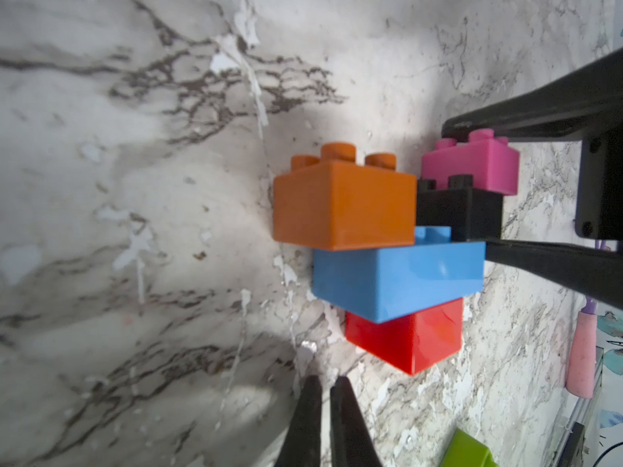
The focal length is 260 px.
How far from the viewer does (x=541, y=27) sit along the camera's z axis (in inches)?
8.23

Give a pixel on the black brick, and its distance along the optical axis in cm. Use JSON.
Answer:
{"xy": [460, 210], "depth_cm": 9.0}

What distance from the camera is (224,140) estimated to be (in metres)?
0.077

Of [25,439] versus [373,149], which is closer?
[25,439]

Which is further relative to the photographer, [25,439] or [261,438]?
[261,438]

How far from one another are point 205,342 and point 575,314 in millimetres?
481

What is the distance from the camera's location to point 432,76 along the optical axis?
5.12 inches

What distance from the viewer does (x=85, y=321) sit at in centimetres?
6.2

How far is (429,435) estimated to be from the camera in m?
0.147

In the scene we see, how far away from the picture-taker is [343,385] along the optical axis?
0.084 meters

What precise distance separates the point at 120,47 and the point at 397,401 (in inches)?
6.36

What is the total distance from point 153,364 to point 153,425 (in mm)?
15

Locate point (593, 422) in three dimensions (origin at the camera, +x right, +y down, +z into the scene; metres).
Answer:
(0.535, 0.334, 0.462)

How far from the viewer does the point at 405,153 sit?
0.122 m

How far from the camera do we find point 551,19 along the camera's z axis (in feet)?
0.725

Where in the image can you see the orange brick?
[342, 206]

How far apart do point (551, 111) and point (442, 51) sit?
0.068 meters

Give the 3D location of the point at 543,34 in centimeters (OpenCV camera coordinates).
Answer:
(19.5, -15.6, 21.3)

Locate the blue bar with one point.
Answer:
(400,279)
